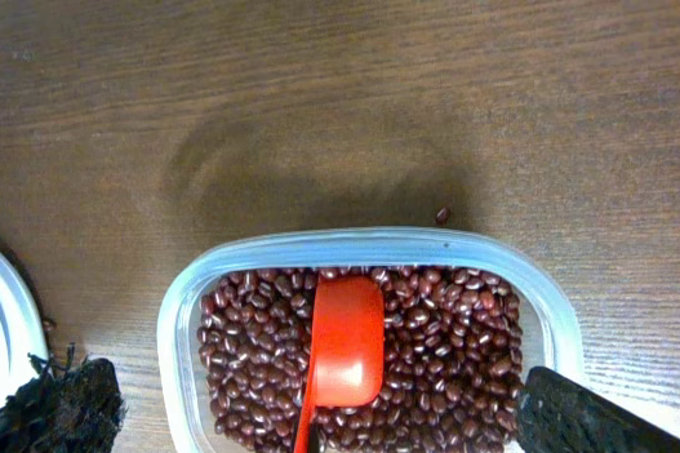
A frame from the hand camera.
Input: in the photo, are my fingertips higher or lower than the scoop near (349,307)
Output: lower
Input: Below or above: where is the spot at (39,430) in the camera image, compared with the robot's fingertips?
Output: below
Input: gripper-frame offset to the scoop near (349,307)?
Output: 0.9 cm right, 2.3 cm down, 6.4 cm forward
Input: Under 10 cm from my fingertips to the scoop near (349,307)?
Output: yes
